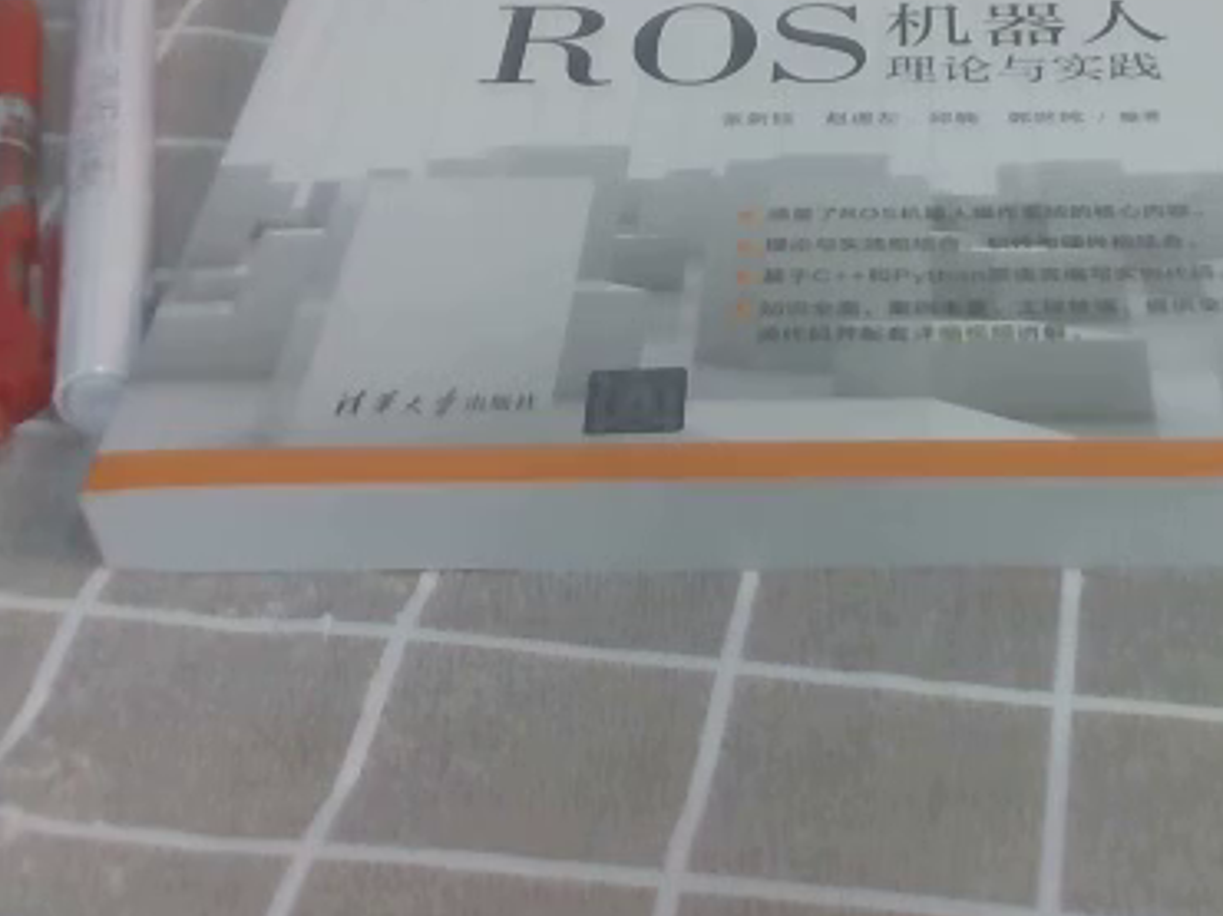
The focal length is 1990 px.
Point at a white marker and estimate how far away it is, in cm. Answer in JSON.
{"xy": [114, 57], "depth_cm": 38.3}
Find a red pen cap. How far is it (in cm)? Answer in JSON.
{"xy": [11, 51], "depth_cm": 39.0}
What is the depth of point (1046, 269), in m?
0.322
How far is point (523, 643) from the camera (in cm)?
28.6
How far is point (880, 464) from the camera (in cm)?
28.9
